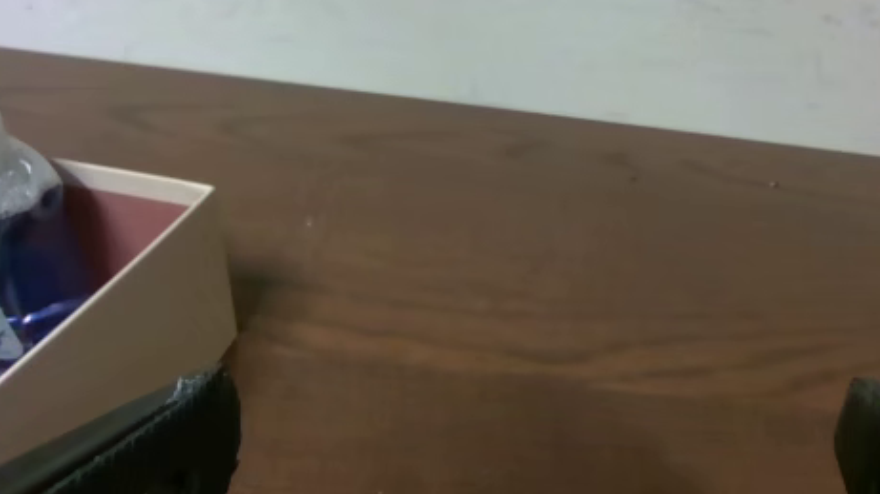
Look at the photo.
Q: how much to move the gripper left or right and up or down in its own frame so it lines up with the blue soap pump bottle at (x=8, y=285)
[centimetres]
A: Left 21.1 cm / down 6.3 cm
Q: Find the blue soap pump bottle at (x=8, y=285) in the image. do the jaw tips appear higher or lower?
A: Lower
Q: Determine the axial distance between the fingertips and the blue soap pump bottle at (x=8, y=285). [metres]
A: Roughly 0.136 m
